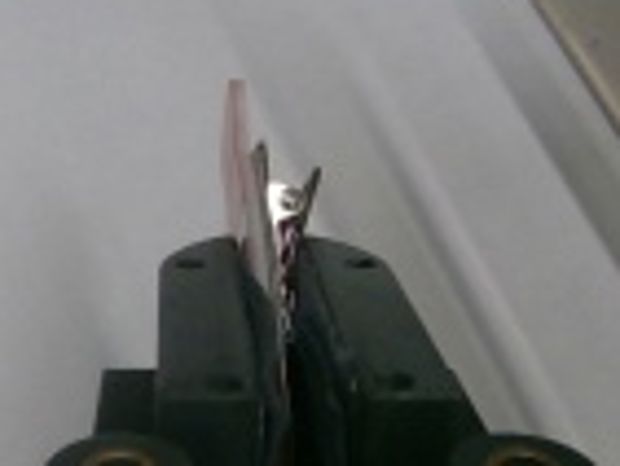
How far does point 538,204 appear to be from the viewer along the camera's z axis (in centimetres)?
16.6

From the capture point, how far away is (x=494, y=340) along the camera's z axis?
15.3 cm

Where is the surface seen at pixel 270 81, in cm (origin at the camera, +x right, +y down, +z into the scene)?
(-0.7, -2.7, 16.9)

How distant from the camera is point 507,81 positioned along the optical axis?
6.96 inches

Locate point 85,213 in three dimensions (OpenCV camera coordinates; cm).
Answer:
(-3.6, -0.3, 15.1)

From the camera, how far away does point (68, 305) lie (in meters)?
0.144

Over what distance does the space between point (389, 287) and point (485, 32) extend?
0.330 ft

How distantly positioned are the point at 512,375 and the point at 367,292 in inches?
2.60

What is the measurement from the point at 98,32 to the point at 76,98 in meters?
0.015

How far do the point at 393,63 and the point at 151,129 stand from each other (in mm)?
46

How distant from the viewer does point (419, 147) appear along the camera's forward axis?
0.168 metres

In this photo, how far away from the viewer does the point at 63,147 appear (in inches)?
6.14

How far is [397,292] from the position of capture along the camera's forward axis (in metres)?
0.093

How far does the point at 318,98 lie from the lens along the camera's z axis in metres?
0.169

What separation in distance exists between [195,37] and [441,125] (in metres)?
0.046

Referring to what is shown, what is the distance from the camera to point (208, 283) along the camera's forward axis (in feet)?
0.307

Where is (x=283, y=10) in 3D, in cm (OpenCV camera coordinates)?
(-0.5, -4.0, 17.6)
